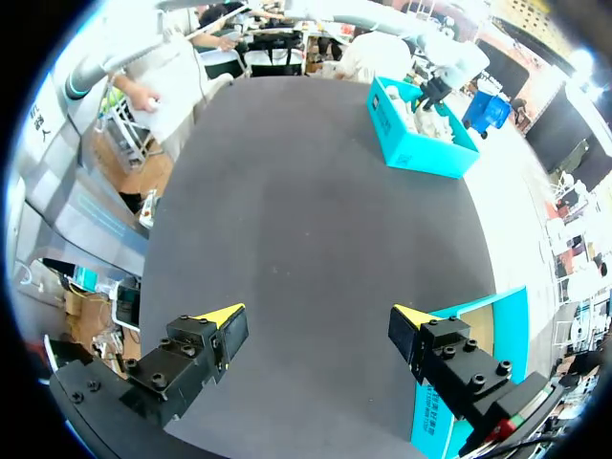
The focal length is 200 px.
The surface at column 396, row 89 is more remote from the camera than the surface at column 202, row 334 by 47.3 centimetres.
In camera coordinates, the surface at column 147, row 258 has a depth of 36.6 centimetres.
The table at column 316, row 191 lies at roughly 47.8 centimetres from the camera.
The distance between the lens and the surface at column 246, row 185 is 46.7 centimetres.
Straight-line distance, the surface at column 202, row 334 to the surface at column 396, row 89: 79.1 centimetres.
